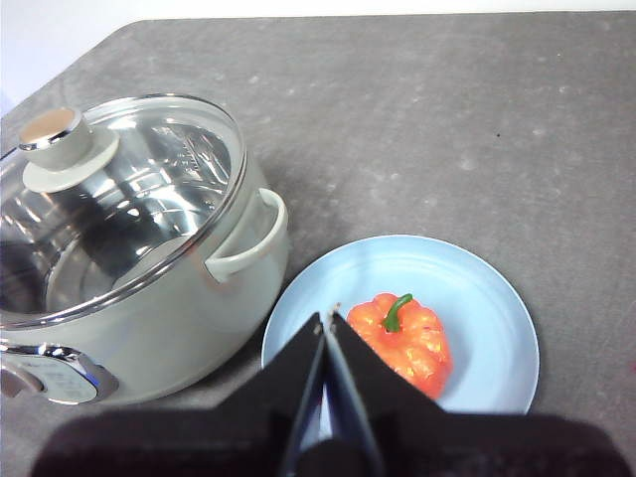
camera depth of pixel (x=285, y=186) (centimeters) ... 50.6
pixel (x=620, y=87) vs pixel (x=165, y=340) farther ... pixel (x=620, y=87)
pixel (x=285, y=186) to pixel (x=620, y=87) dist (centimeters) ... 38.7
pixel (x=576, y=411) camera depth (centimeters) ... 29.9
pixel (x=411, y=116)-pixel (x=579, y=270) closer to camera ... pixel (x=579, y=270)
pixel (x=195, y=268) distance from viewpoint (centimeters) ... 28.5
